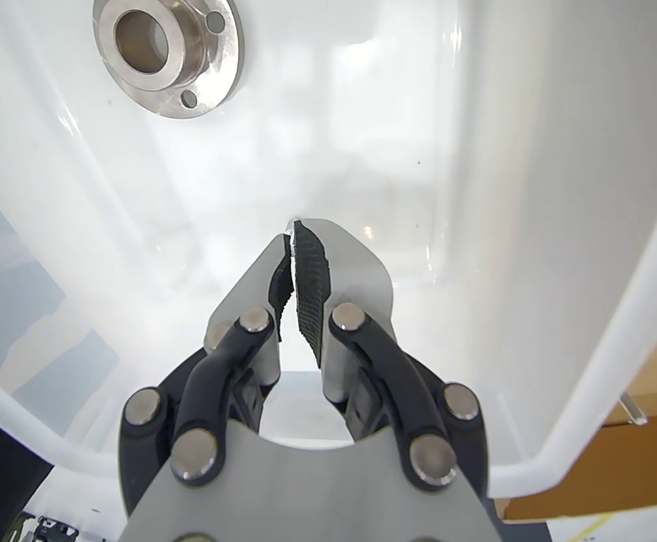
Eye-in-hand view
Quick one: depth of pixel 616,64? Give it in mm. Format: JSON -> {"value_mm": 83}
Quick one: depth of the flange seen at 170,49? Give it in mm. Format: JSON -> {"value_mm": 93}
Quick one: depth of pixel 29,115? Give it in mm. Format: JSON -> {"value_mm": 134}
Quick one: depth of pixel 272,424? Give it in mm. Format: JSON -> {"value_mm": 140}
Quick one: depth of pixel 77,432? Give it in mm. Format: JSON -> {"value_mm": 141}
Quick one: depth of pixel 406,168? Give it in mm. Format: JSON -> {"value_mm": 140}
